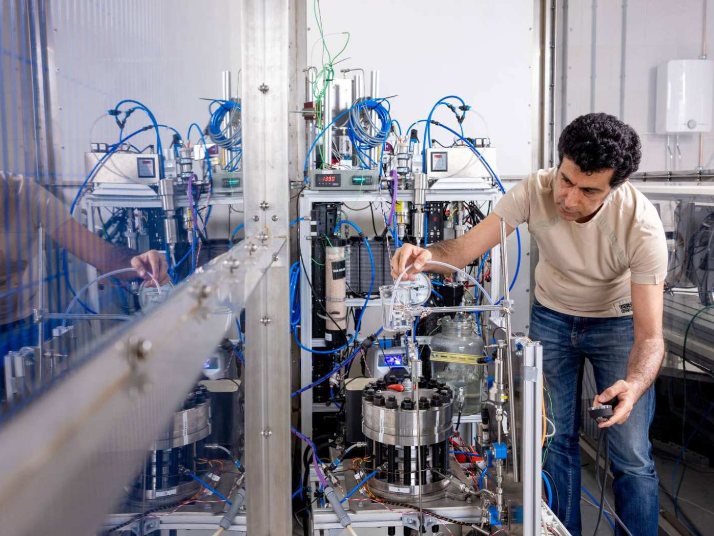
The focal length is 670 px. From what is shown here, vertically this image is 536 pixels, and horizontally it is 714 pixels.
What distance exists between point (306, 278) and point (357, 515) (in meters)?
1.03

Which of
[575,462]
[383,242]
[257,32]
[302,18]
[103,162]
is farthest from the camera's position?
[302,18]

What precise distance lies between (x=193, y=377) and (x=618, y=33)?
130 inches

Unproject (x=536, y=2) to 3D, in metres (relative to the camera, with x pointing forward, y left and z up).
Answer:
(3.80, -1.01, 1.49)

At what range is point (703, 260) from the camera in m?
2.66

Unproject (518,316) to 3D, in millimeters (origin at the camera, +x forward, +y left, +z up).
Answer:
(3890, -930, -277)

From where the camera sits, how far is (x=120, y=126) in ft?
1.61

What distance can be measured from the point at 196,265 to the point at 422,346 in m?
2.24

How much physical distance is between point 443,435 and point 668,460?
3.90 ft

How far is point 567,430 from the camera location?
2.37 metres

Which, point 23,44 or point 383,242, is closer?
point 23,44

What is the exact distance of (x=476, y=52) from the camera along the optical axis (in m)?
3.77

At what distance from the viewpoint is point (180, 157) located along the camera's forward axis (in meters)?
0.75

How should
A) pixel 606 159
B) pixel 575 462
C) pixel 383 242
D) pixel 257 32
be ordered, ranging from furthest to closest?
pixel 383 242
pixel 575 462
pixel 606 159
pixel 257 32

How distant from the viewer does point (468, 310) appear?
1.80m

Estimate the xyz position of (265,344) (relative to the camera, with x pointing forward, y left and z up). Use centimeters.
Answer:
(166, 23, -19)

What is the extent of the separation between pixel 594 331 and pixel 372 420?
807 millimetres

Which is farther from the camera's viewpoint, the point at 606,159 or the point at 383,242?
the point at 383,242

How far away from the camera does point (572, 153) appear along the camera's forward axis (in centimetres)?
194

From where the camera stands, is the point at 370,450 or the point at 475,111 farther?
the point at 475,111

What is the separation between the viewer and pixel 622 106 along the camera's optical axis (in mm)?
3329

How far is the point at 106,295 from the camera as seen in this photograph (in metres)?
0.45

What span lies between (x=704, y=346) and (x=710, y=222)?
475mm
